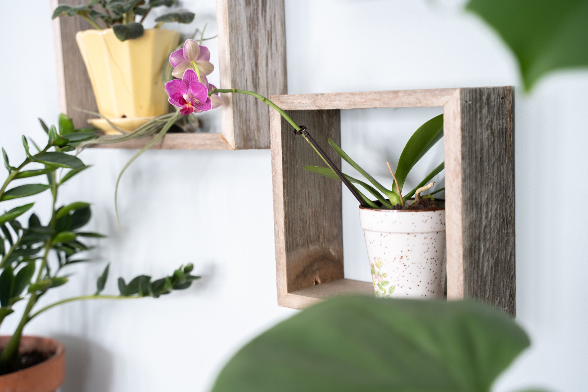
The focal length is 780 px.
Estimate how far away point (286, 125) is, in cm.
93.2
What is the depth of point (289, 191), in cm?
94.2
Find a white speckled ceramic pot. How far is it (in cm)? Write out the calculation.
Location: (406, 251)
Endpoints: (391, 210), (422, 298)
Apparent size = sqrt((422 - 391)**2 + (298 - 210)**2) = 93 px
True size ~ 10.3 cm
Depth = focal length * true size / apparent size = 780 * 10.3 / 93 = 86.4 cm
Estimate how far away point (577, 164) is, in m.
0.844
